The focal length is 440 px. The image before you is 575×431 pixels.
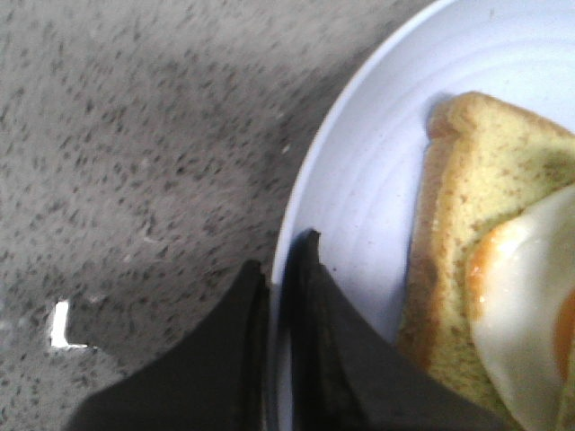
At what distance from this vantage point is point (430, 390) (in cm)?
6.7

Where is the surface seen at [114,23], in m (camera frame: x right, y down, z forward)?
(-0.057, -0.056, 0.146)

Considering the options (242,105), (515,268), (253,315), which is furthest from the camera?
(242,105)

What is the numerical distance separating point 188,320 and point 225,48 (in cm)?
9.1

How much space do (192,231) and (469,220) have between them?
8.7 centimetres

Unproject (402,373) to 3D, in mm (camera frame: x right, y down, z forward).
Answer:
(18, 29, 72)

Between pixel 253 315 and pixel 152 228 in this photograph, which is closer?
pixel 253 315

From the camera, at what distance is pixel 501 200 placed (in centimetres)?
13.6

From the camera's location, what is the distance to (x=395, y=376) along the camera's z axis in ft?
0.230

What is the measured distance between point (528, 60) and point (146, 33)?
138 millimetres

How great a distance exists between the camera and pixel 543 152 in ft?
0.459

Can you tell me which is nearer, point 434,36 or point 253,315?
point 253,315

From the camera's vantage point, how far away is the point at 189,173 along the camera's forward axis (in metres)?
0.146

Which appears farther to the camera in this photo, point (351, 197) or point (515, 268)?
point (351, 197)

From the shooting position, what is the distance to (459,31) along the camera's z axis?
0.151 meters

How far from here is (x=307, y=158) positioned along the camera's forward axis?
0.133 m

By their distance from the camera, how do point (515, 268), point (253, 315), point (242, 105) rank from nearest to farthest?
point (253, 315)
point (515, 268)
point (242, 105)

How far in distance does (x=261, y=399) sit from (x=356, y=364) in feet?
0.135

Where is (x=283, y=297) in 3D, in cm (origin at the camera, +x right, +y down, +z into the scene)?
(-0.1, 2.8, 12.0)

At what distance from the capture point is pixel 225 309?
0.093 meters

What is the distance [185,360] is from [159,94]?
0.325 ft

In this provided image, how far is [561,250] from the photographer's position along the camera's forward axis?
12.7 centimetres
